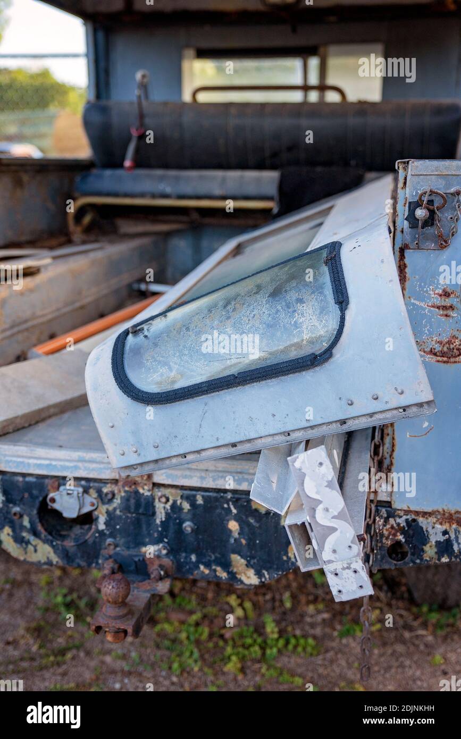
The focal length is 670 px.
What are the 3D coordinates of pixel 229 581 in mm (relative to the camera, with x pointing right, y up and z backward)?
(-3, -612, -1935)

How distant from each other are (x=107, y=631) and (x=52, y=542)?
0.31 m

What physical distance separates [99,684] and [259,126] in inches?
117

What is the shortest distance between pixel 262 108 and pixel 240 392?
9.33ft

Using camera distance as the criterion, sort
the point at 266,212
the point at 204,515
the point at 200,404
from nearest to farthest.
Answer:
the point at 200,404 → the point at 204,515 → the point at 266,212

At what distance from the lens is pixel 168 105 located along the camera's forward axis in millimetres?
3953

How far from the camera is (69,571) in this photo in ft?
9.84

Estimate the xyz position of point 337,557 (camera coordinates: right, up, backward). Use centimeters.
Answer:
(23, -41, -145)

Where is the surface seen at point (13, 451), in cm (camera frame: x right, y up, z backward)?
(-64, -24, -196)

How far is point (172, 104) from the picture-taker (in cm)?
396

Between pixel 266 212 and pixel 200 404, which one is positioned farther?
pixel 266 212

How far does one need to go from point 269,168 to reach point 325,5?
3.49 ft

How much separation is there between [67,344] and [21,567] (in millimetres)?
1081

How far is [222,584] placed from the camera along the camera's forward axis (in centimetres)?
294

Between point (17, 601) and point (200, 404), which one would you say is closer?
point (200, 404)

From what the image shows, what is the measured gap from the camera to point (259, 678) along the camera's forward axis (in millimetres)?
2348

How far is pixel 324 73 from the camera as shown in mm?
4531

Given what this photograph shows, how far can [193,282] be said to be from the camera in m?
2.40

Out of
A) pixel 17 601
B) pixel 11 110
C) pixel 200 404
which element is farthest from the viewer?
pixel 11 110

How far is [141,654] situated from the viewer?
248 centimetres

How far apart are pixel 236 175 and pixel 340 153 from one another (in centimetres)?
61

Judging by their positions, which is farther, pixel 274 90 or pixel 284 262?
pixel 274 90
